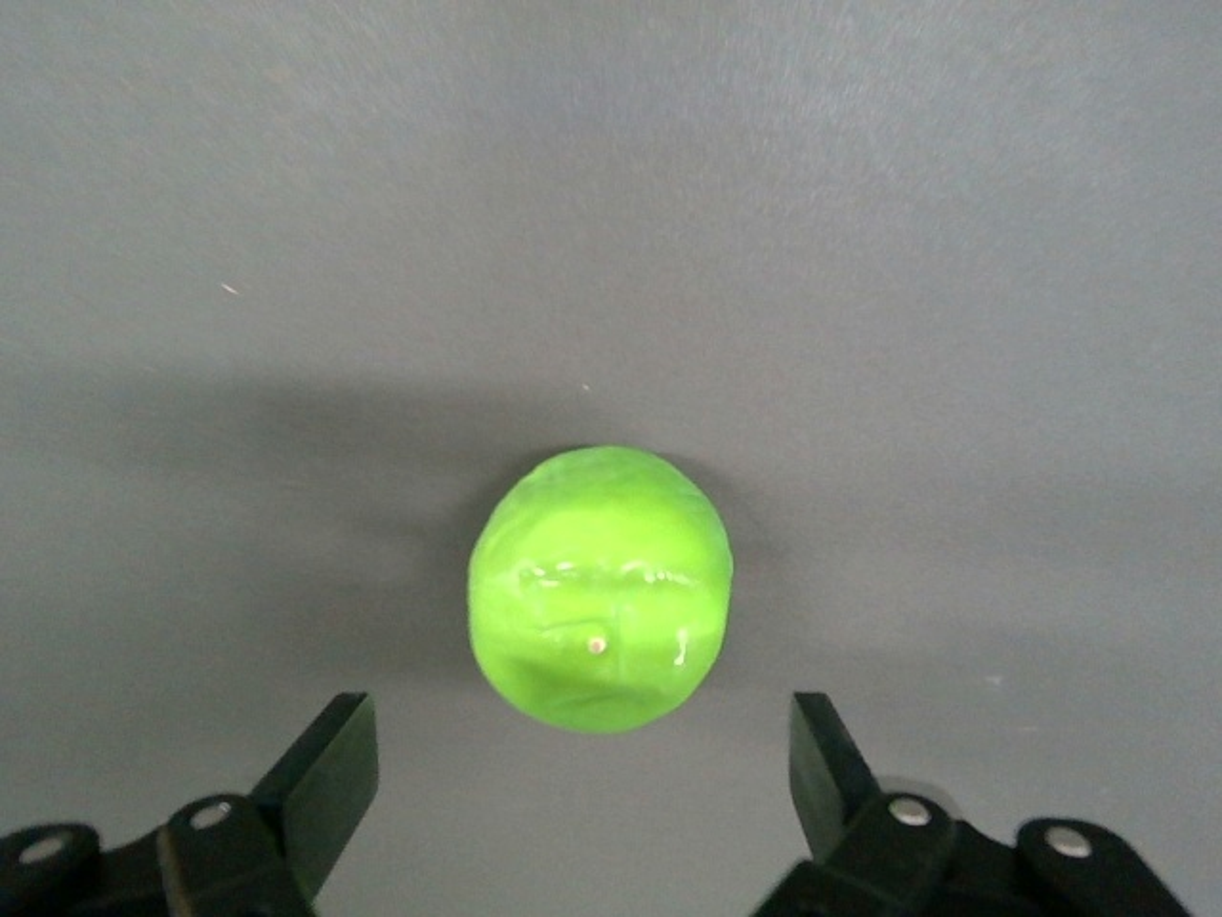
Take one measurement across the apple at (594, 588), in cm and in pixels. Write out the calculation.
Real span ≈ 7.0 cm
Opposite edges: (467, 582), (731, 596)
Span in the image = sqrt((731 - 467)^2 + (596 - 582)^2) = 264 px
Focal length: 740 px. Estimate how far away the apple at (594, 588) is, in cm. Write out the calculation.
Depth = focal length * real span / span in the image = 740 * 7.0 / 264 = 19.6 cm
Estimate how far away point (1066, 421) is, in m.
0.241
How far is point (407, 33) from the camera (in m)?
0.210
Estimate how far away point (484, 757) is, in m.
0.271
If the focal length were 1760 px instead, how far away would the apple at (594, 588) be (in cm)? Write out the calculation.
Depth = focal length * real span / span in the image = 1760 * 7.0 / 264 = 46.7 cm
